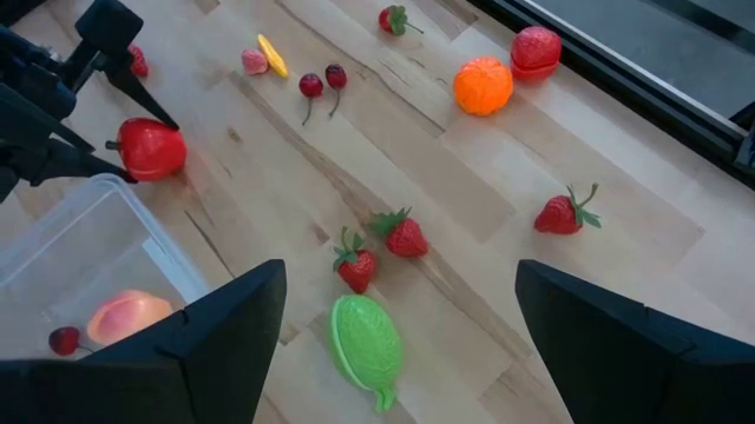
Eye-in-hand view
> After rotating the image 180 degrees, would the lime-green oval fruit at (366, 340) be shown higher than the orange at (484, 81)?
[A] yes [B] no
A
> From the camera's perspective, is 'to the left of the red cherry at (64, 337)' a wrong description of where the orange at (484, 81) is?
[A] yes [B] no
A
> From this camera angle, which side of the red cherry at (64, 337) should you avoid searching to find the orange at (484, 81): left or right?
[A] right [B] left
B
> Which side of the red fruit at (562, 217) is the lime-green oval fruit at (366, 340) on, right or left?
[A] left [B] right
A
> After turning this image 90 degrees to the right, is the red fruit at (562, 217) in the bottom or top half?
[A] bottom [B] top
A
